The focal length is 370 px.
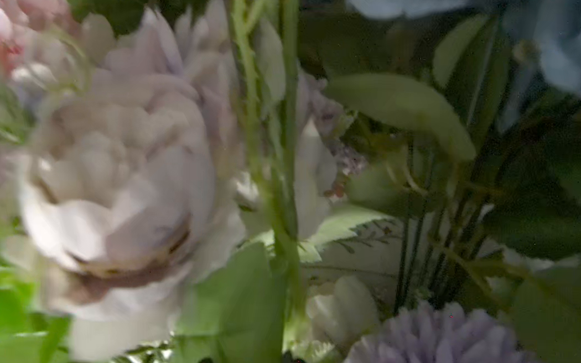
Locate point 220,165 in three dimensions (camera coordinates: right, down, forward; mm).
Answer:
(-18, -4, 92)

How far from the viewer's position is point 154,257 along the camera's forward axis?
3.05 inches

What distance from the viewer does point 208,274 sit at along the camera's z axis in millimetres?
89

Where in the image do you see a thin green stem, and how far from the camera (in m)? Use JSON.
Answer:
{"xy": [286, 133], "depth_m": 0.104}

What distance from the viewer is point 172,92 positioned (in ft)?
0.297

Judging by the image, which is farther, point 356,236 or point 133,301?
point 356,236

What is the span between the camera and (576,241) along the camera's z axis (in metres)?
0.112

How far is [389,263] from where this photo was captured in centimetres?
18.9

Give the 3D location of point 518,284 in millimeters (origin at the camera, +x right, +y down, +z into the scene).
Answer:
(62, 26, 112)

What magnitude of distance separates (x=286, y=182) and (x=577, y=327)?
0.245ft

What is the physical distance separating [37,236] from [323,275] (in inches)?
5.78

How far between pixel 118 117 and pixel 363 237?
0.136 metres

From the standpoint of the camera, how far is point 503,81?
11.5cm

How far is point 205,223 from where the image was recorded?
0.085 m

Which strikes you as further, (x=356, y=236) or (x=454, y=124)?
(x=356, y=236)

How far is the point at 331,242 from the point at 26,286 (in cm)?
14.1

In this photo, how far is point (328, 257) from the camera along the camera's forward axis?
0.194 metres

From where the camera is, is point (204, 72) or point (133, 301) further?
point (204, 72)
